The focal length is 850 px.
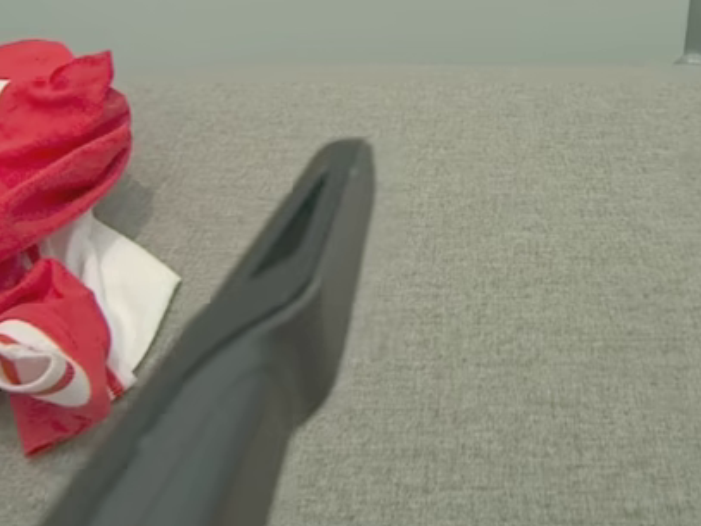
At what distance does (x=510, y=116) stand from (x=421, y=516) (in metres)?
0.222

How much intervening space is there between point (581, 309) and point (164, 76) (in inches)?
11.76

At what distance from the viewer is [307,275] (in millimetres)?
84

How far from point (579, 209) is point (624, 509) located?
13.5 centimetres

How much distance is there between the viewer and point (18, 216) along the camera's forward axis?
0.303m

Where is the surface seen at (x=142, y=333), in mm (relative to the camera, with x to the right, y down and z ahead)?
(-67, 22, 307)

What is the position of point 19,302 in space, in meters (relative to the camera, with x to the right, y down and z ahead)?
(-0.103, 0.011, 0.297)

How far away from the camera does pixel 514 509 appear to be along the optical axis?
23.8cm

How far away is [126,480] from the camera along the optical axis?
0.071 metres

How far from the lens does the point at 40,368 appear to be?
26.1 centimetres

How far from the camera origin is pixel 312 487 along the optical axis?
25.4 centimetres

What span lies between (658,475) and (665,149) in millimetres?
176

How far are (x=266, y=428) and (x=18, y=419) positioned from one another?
0.216 meters

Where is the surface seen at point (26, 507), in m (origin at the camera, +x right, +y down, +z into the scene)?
(-0.087, 0.066, 0.266)

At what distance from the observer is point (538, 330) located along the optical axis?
11.17 inches

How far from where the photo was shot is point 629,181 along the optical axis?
345mm

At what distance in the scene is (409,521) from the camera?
0.790 feet

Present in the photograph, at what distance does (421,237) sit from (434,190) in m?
0.033
